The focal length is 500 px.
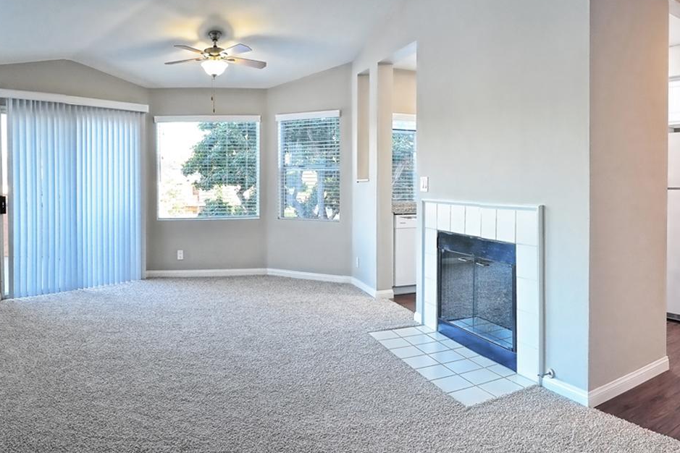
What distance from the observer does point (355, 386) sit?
2.93 metres

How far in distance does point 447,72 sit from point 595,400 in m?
2.45

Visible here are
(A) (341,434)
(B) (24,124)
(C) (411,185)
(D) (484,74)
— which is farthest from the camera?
(C) (411,185)

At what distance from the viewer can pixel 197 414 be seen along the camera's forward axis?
8.36 ft

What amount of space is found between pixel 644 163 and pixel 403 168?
339 centimetres

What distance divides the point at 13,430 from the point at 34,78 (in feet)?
13.9

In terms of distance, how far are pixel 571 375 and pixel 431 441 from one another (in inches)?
39.4

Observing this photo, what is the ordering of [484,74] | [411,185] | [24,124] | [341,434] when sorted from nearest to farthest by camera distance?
[341,434]
[484,74]
[24,124]
[411,185]

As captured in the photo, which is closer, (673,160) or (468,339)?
(468,339)

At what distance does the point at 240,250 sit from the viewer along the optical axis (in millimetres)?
6745

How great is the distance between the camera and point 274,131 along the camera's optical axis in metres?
6.63

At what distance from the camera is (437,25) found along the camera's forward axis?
395 centimetres

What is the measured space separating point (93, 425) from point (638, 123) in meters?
3.35

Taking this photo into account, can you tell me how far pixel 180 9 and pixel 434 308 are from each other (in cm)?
332

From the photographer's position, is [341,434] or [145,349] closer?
[341,434]

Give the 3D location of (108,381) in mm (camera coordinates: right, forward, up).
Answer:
(-1404, 2992, -944)

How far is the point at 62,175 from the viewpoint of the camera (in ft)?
18.1

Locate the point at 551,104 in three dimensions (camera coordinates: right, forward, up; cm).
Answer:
(120, 285, 69)

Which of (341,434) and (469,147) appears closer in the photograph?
(341,434)

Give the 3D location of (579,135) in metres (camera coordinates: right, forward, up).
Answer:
(1.27, 2.68, 0.48)

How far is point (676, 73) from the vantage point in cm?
457

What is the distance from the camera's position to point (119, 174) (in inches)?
238

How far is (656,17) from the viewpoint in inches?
118
